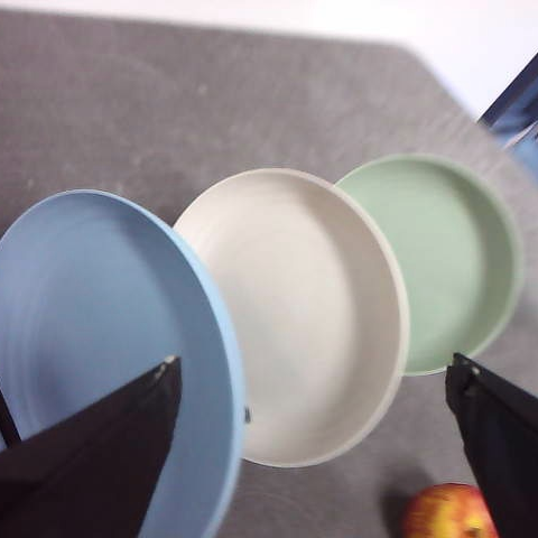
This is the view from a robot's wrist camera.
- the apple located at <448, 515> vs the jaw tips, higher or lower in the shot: lower
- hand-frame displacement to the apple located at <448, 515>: right by 9.4 cm, down by 22.0 cm, forward by 16.6 cm
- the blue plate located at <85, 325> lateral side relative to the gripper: left
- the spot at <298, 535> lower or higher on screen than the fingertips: lower
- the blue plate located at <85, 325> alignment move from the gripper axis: left by 13.4 cm, down by 6.2 cm
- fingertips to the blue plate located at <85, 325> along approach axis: 15.1 cm
